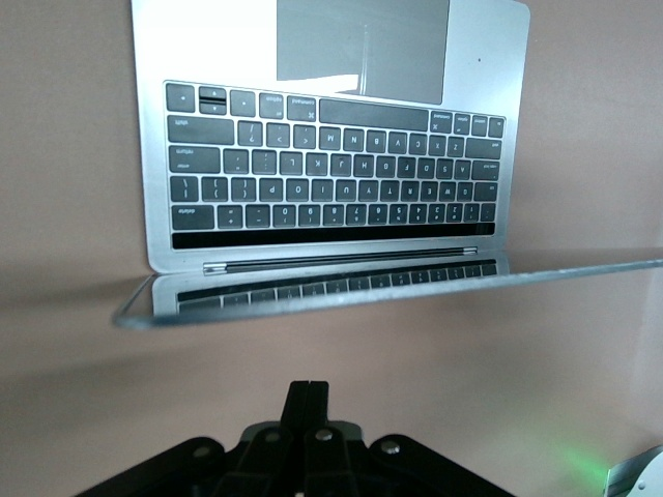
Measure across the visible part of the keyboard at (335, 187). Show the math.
Actual span ≈ 10.0 cm
Edge pixels: (335, 98), (335, 238)
Span in pixels = 238 - 98 = 140 px
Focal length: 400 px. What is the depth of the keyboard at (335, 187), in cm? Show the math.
Distance = focal length · actual span / span in pixels = 400 · 10.0 / 140 = 28.6 cm
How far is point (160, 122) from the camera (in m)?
0.24
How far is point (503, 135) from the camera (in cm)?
34.9
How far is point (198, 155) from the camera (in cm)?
25.4
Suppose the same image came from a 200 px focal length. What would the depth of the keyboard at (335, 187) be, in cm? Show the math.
Distance = focal length · actual span / span in pixels = 200 · 10.0 / 140 = 14.3 cm
